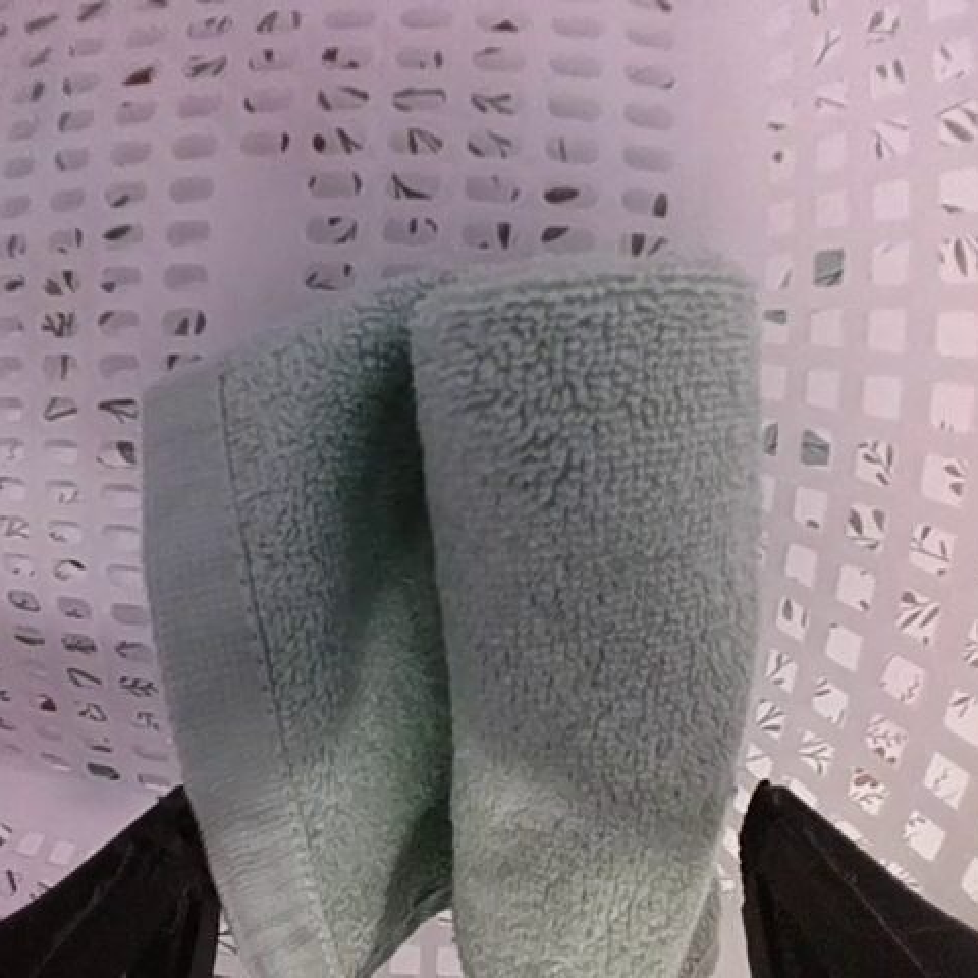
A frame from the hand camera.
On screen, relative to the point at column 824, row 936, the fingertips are higher.
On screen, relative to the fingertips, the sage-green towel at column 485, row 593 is higher.
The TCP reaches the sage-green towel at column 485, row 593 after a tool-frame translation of 0 cm right, 4 cm up and 0 cm forward.
